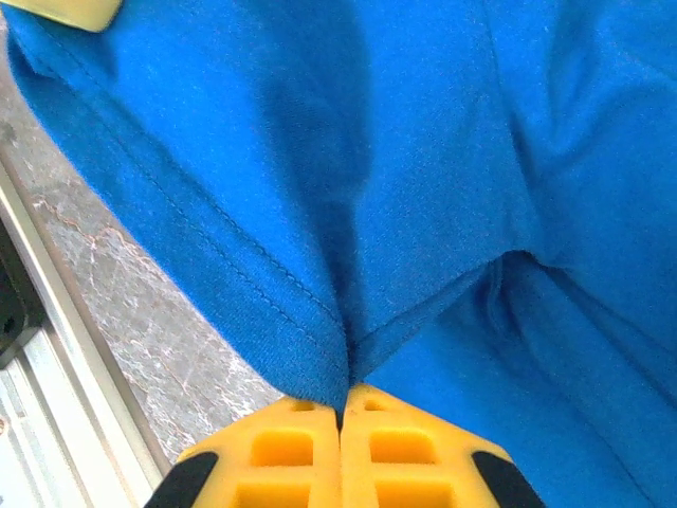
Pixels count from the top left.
what depth is the spot at pixel column 113, row 366 at
Round it. Reply in plain English.
Answer:
The depth is 22 centimeters.
Please tell me the depth of the spot at pixel column 398, row 296 as seen from the camera. Round it. Reply in plain English.
Answer:
Around 10 centimeters.
Determine whether the spot at pixel column 482, row 255 is positioned farther from the camera than the spot at pixel column 208, row 430. True or false?
Answer:
False.
How far would I have to move to get from the spot at pixel column 482, row 255 to the spot at pixel column 398, row 296 in a straight line? Round it. Reply in plain English.
Answer:
roughly 3 centimeters
